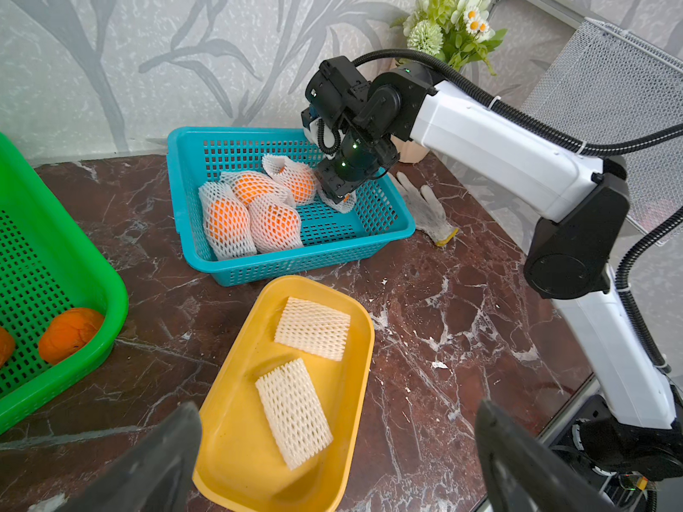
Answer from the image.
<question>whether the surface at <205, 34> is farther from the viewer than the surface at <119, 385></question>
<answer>yes</answer>
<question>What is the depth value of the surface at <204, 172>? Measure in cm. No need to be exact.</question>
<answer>about 50 centimetres</answer>
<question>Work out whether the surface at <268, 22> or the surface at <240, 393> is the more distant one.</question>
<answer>the surface at <268, 22></answer>
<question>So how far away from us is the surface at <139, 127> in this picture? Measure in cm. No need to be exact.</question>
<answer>about 53 centimetres</answer>
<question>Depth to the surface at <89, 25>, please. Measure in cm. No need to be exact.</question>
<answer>about 41 centimetres</answer>
